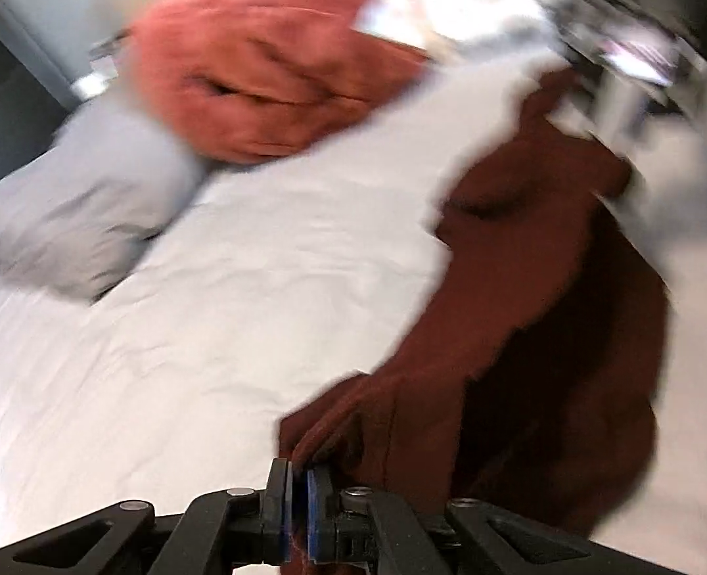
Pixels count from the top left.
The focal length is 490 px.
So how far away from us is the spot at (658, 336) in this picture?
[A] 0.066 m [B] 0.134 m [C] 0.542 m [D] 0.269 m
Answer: D
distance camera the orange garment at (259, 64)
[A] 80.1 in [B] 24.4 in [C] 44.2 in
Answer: B
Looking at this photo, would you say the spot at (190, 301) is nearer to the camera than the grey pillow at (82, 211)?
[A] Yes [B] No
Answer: A
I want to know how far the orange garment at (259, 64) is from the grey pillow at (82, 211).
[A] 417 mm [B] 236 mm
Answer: A
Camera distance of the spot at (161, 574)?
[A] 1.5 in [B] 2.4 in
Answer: B
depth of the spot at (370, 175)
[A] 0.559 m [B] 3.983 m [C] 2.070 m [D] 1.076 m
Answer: A
